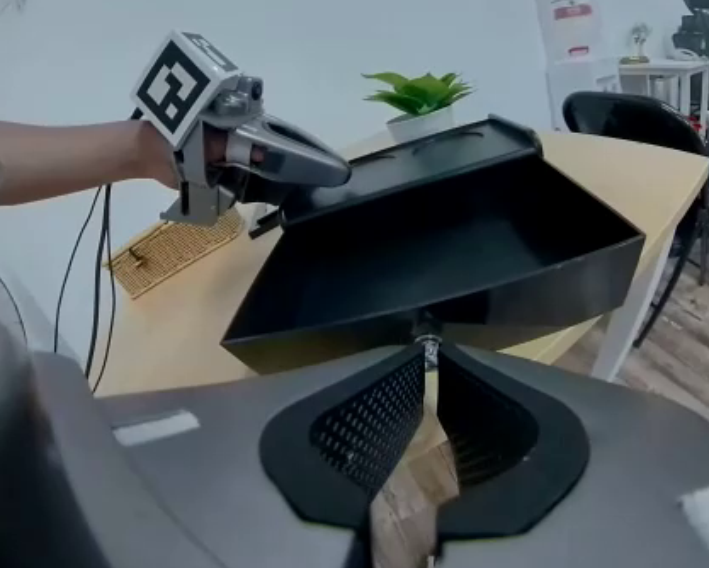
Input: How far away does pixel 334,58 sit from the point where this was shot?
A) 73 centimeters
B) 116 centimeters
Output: A)
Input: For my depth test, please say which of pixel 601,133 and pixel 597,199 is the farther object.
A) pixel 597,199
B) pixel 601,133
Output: B)
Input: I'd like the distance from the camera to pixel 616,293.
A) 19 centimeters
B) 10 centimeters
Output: B)
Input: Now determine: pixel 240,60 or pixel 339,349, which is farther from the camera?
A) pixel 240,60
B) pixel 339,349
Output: A)
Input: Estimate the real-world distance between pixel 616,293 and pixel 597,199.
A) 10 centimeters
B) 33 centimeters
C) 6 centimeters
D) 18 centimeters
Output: C)
